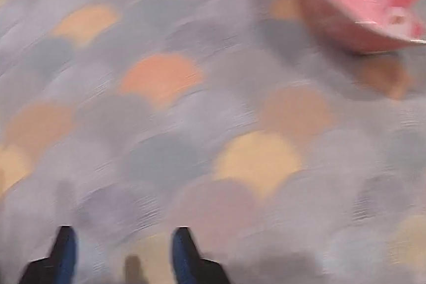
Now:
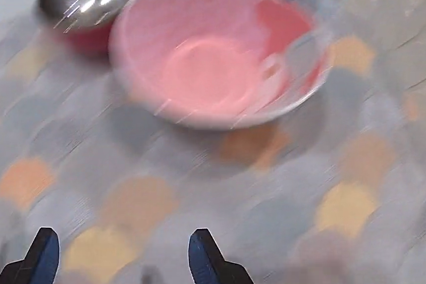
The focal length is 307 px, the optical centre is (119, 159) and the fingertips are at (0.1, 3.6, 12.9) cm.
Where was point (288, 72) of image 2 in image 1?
[416, 21]
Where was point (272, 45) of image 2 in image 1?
out of view
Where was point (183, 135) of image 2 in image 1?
[331, 54]
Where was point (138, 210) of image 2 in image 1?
[300, 119]
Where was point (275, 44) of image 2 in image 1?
out of view
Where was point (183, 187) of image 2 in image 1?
[337, 103]
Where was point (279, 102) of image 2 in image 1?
[422, 40]
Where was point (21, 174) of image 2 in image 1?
[156, 69]
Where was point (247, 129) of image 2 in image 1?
[380, 63]
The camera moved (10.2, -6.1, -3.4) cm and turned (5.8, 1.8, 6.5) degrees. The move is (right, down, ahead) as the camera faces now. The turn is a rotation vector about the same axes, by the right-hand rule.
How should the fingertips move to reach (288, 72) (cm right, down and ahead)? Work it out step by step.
In image 1: (416, 21)
Lens distortion: too large to triangulate
Depth ≈ 19.1 cm
Right of the camera ≈ 12.2 cm
Down from the camera ≈ -6.3 cm
Offset = (right, down, depth) - fingertips = (12.2, -6.3, 19.1) - (0.1, 3.6, 12.9) = (12.1, -9.9, 6.2) cm
Between the fingers? no
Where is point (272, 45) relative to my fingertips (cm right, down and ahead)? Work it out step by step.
In image 1: out of view, so can't triangulate
Depth ≈ 20.9 cm
Right of the camera ≈ 12.1 cm
Down from the camera ≈ -9.1 cm
Offset = (right, down, depth) - fingertips = (12.1, -9.1, 20.9) - (0.1, 3.6, 12.9) = (12.0, -12.7, 8.0) cm
Between the fingers? no
